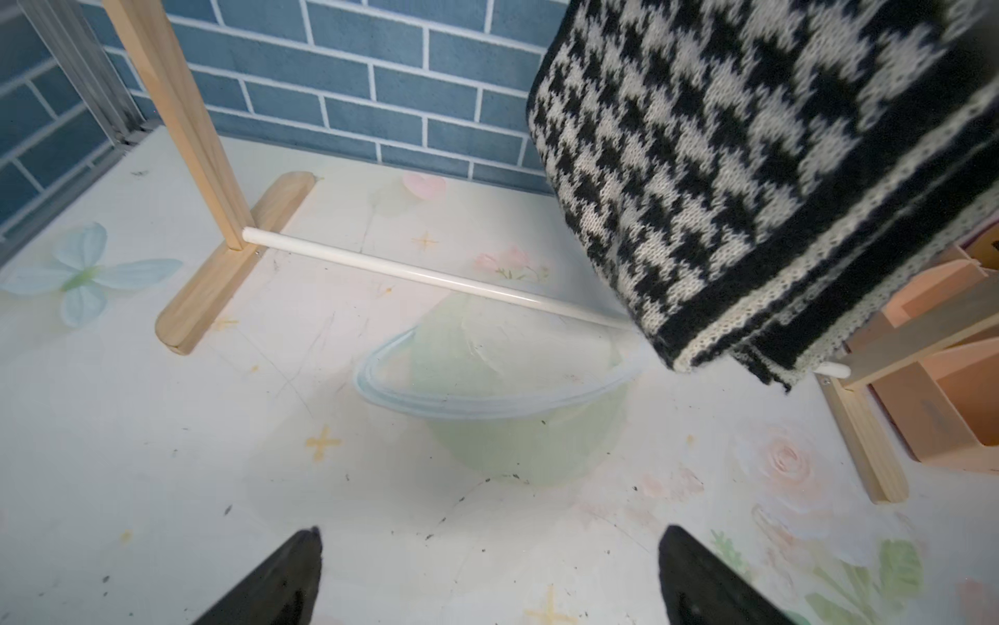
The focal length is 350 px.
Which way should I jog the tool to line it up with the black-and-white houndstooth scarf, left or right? right
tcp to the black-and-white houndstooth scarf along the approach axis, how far 7.9 centimeters
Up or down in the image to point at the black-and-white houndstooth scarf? up
